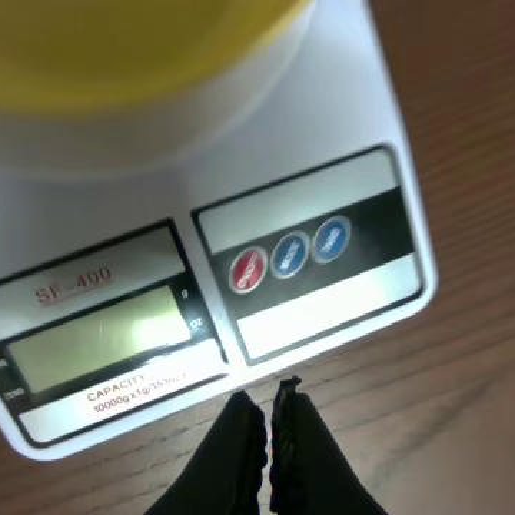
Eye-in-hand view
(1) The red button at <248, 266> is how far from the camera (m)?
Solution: 0.148
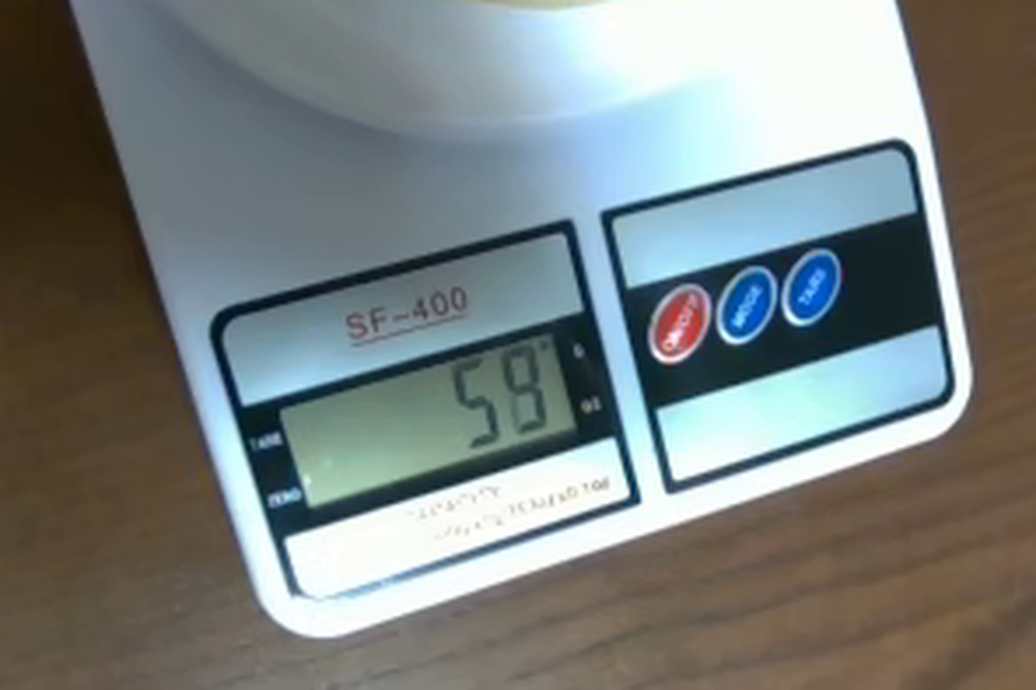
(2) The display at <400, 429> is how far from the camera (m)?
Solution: 0.206
